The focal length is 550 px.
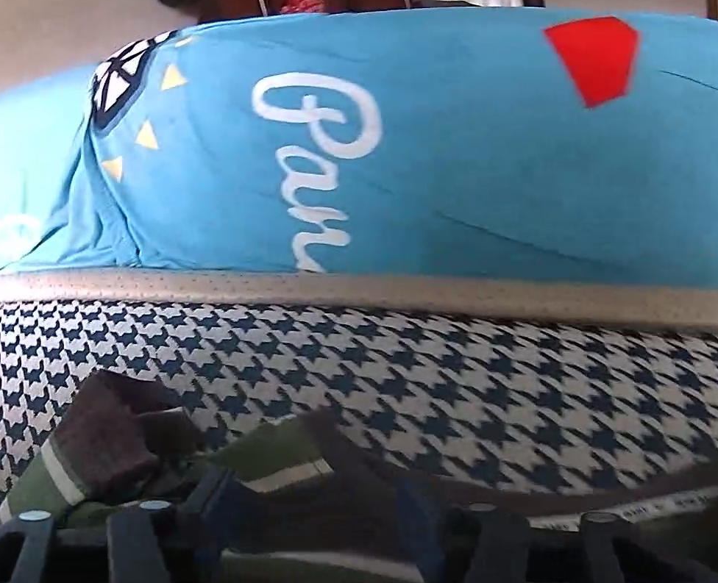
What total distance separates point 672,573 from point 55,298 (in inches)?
16.81

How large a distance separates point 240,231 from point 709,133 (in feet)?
1.001

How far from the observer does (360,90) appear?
1.040 ft

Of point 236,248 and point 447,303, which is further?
point 236,248

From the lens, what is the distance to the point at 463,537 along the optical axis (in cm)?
8.6

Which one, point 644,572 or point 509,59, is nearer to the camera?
point 644,572

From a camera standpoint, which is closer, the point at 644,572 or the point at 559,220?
the point at 644,572

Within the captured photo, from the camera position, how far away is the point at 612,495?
0.609 feet

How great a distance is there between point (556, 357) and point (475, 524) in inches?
7.47

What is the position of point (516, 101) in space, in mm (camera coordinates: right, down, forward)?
(92, -111, 297)

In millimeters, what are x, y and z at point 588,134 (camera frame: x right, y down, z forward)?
(133, -93, 290)

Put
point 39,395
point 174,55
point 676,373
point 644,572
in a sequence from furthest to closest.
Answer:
point 174,55 → point 39,395 → point 676,373 → point 644,572

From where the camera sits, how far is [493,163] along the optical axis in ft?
1.009

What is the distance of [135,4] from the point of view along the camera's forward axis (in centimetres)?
145.7

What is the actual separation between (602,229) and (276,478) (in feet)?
0.753

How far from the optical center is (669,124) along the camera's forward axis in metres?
0.275

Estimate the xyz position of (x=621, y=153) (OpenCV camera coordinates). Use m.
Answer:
(0.153, -0.083, 0.287)

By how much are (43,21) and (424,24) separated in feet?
4.457

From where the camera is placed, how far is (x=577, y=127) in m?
0.291

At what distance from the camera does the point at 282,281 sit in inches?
13.35

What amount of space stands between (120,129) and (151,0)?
149.9 centimetres

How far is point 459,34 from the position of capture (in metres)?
0.300

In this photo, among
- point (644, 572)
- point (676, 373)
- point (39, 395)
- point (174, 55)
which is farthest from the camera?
point (174, 55)
